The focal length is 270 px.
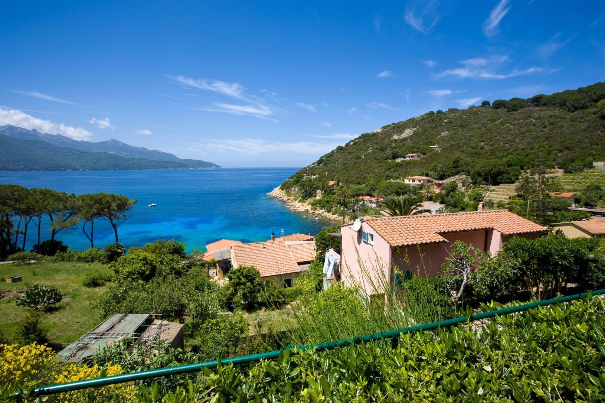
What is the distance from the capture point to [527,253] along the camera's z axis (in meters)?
8.52

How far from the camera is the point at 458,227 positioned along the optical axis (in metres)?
10.9

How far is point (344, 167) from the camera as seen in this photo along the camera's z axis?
76.2 m

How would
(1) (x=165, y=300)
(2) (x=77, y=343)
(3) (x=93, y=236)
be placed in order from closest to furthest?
(2) (x=77, y=343) < (1) (x=165, y=300) < (3) (x=93, y=236)

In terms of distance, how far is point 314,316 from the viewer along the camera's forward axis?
257cm

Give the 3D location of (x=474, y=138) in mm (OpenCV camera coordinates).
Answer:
(40426, -14959, 64062)

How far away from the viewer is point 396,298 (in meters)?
2.72

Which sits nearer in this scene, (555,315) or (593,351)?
(593,351)

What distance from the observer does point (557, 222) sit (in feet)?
73.9

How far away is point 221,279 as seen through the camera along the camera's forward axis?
2159cm

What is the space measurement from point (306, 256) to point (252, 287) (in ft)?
24.0

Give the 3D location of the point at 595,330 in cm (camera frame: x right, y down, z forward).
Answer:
(229, 100, 212)

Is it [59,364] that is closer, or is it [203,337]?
[59,364]

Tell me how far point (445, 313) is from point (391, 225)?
8.09 metres

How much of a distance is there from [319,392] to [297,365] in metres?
0.30

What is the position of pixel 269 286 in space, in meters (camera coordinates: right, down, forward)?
(-1.62, 4.24, 13.53)

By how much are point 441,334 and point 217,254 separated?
2327cm

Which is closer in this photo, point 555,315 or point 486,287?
point 555,315

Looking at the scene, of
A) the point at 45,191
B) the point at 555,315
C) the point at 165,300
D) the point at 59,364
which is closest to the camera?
the point at 555,315

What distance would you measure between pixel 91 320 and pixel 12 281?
794cm

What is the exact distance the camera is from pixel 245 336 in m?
8.69

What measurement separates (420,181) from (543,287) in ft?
148

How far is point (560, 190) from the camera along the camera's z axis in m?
31.2
